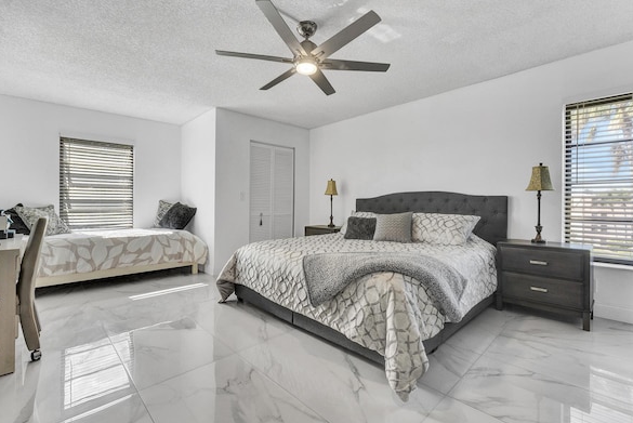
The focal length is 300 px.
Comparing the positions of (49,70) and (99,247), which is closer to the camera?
(49,70)

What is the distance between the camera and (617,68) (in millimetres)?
2679

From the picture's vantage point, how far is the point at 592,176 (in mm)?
2834

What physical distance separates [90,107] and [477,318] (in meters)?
5.69

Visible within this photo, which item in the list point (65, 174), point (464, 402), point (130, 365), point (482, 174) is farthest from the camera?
point (65, 174)

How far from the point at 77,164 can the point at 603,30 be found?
635 cm

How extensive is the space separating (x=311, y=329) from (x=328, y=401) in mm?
766

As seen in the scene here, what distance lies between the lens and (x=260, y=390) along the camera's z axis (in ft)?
5.74

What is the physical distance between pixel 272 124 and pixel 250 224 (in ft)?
5.64

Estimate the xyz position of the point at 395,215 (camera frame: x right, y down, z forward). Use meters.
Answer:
(0.92, 0.05, 3.49)

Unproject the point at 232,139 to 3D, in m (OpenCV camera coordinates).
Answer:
(-1.28, -1.10, 4.54)

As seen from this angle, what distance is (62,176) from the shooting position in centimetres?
439

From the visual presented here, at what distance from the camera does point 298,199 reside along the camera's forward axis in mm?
5492

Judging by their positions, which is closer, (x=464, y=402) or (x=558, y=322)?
(x=464, y=402)

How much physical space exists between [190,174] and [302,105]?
7.40ft

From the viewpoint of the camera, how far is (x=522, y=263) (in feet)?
9.33

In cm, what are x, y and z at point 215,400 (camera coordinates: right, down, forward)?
(-55, 103, 166)

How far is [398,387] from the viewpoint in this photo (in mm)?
1630

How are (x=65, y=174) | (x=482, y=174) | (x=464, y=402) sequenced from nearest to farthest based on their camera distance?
(x=464, y=402), (x=482, y=174), (x=65, y=174)

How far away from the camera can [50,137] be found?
4240 mm

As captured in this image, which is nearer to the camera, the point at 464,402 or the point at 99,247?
the point at 464,402

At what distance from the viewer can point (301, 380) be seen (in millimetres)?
1849

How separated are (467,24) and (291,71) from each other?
4.72 ft
